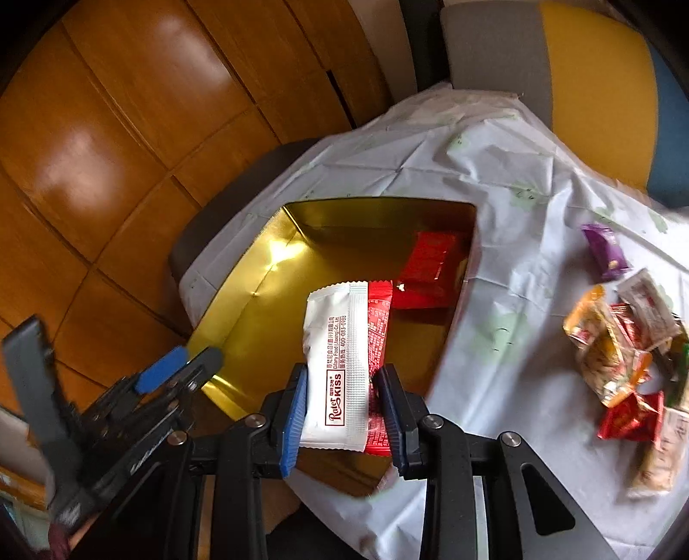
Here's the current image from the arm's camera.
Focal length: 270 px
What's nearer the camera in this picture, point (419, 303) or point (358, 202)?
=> point (419, 303)
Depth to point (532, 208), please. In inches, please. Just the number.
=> 9.8
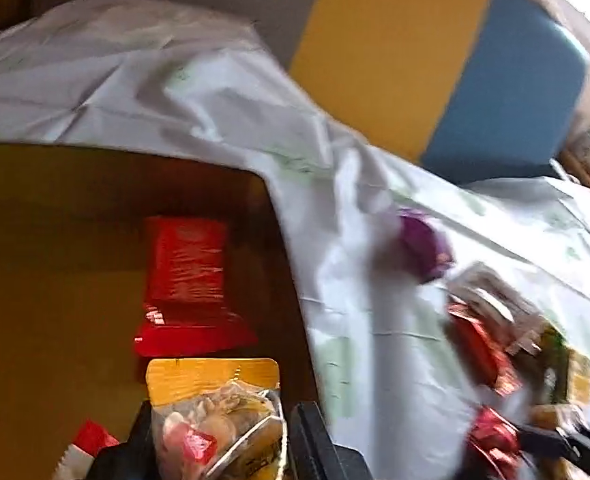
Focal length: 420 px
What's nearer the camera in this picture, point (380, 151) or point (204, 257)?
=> point (204, 257)
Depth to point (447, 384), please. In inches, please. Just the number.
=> 10.6
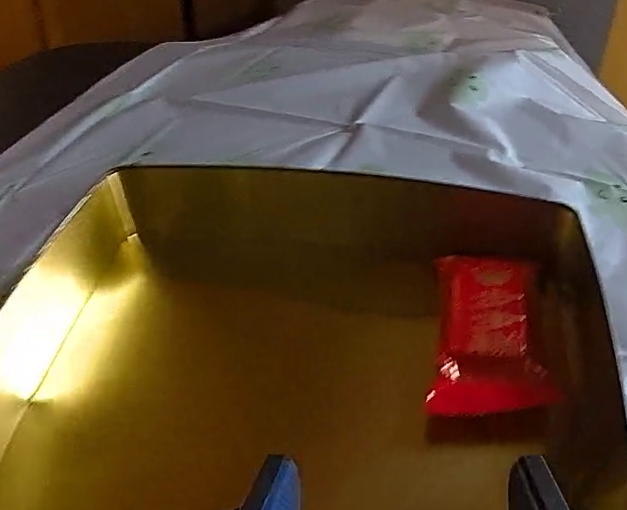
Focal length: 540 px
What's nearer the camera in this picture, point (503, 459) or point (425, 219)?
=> point (503, 459)
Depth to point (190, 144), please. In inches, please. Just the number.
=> 16.7
